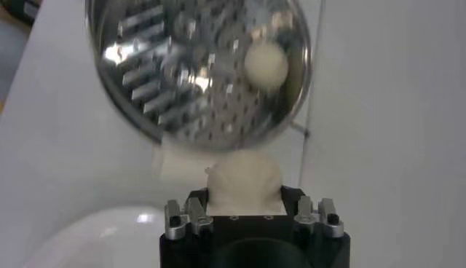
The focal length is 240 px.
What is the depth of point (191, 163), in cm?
29.0
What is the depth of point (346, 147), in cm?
50.2
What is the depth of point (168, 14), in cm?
35.1
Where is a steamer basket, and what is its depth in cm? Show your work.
Position in the image: (199, 66)
Edge pixels: (100, 76), (311, 76)
Size in pixels = 311 - 100 = 211 px
Physical size ≈ 29.5 cm
Depth = focal length · physical size / size in pixels = 240 · 29.5 / 211 = 33.6 cm
